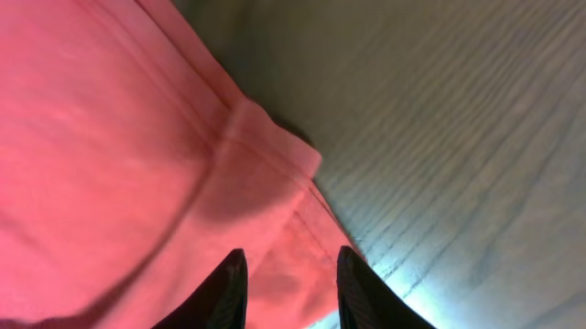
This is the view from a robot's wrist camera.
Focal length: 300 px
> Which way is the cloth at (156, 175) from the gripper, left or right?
Left.
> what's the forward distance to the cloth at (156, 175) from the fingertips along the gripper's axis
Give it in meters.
Approx. 0.064 meters.
